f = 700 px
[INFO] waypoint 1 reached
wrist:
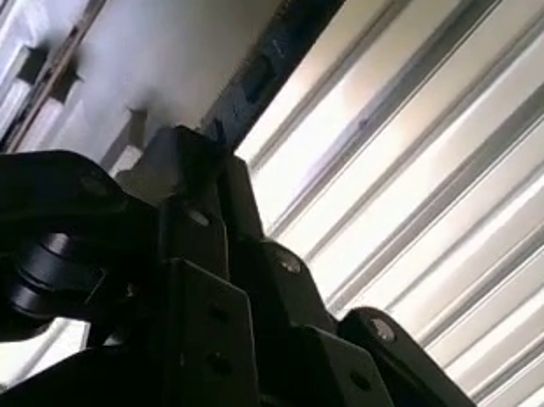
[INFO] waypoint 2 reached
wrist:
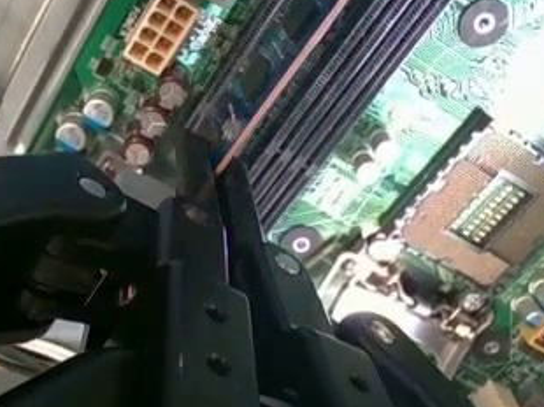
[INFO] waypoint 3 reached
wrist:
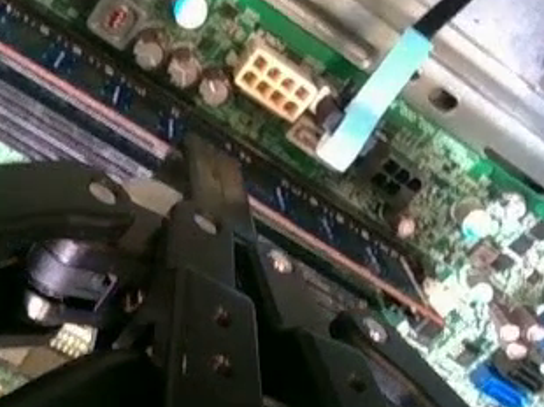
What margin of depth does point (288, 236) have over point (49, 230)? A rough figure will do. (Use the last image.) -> 8 centimeters
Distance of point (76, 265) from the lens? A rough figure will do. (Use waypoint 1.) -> 10 centimeters
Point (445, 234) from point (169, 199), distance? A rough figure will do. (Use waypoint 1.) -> 16 centimeters
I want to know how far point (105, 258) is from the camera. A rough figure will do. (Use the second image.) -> 11 centimeters
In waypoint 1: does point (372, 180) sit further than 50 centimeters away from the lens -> no
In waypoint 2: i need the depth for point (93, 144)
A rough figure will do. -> 17 centimeters
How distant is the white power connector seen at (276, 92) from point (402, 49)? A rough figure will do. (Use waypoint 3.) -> 3 centimeters
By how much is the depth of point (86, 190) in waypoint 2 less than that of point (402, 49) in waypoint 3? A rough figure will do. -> 6 centimeters
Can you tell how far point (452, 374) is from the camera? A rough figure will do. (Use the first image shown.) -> 29 centimeters
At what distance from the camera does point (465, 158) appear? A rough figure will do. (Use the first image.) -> 24 centimeters
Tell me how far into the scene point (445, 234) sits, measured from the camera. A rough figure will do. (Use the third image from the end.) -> 26 centimeters
